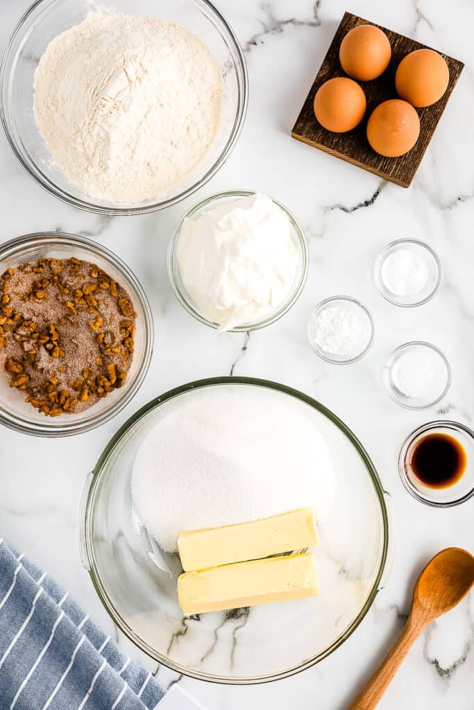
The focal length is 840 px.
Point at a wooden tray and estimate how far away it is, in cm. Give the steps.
Pixel: (374, 97)
Edge pixels: (364, 168), (384, 28)
Size in the image = √((384 - 364)² + (168 - 28)²) = 141 px
Actual size ≈ 12.5 cm
Depth = focal length · actual size / size in the image = 840 · 12.5 / 141 = 74.5 cm
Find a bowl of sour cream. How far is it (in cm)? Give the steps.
Pixel: (237, 261)
Edge pixels: (195, 317), (282, 204)
Size in the image = √((282 - 195)² + (317 - 204)²) = 143 px
Actual size ≈ 11.8 cm
Depth = focal length · actual size / size in the image = 840 · 11.8 / 143 = 69.3 cm
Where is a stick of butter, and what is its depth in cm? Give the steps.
Pixel: (247, 540)
Edge pixels: (179, 555), (316, 526)
Size in the image = √((316 - 179)² + (555 - 526)²) = 140 px
Actual size ≈ 11.2 cm
Depth = focal length · actual size / size in the image = 840 · 11.2 / 140 = 67.2 cm
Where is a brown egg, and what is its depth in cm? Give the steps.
Pixel: (422, 78)
Edge pixels: (412, 105), (432, 50)
Size in the image = √((432 - 412)² + (105 - 50)²) = 59 px
Actual size ≈ 5.0 cm
Depth = focal length · actual size / size in the image = 840 · 5.0 / 59 = 71.2 cm
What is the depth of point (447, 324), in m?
0.767
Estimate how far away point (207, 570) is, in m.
0.685
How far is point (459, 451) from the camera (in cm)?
76.2
